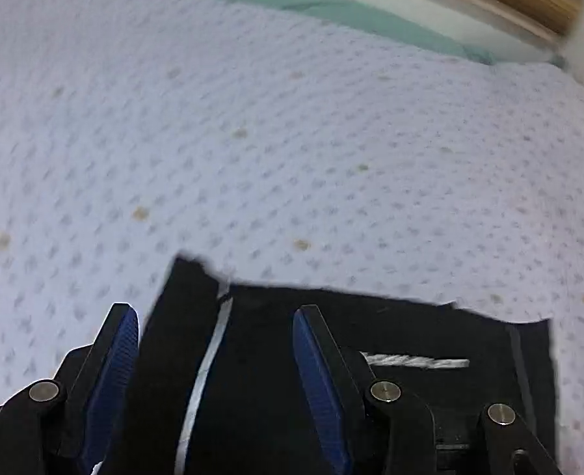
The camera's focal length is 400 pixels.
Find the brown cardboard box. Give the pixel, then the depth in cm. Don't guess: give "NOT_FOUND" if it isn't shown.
NOT_FOUND
